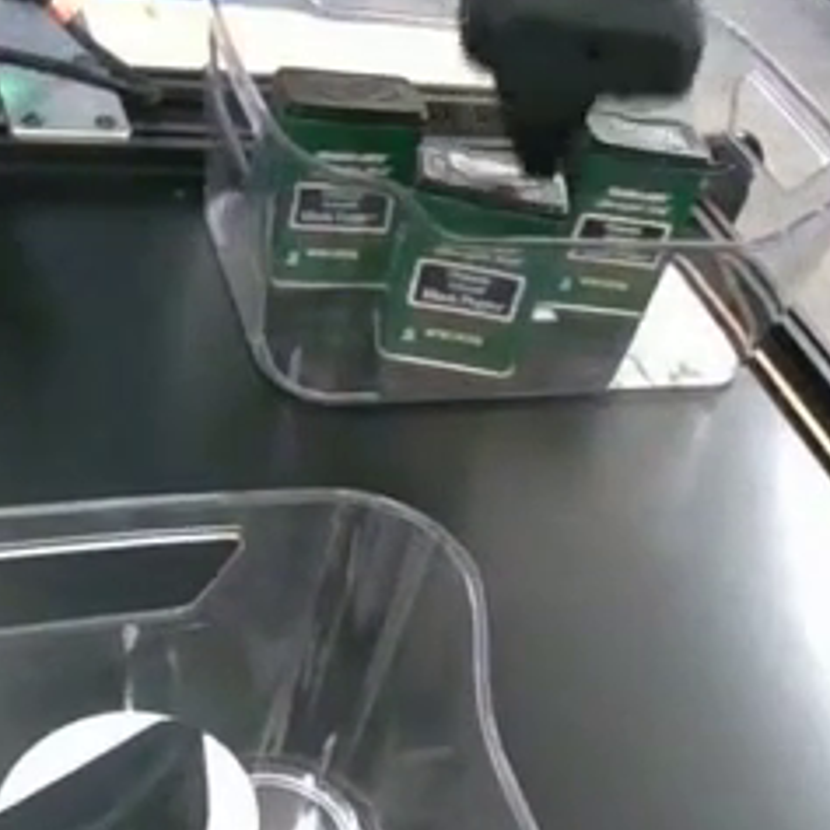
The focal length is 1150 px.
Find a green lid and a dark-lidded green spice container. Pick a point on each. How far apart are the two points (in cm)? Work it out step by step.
Green lid: at (474, 169), depth ≈ 44.2 cm
Dark-lidded green spice container: at (464, 281), depth ≈ 42.4 cm
Gap across the image ≈ 4.9 cm
Depth gap = 44.2 - 42.4 = 1.8 cm
Straight-line distance = sqrt(gap across the image^2 + depth gap^2) = sqrt(4.9^2 + 1.8^2) = 5.2 cm
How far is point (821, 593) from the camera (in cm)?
45.5
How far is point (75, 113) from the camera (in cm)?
50.0
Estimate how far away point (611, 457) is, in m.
0.477
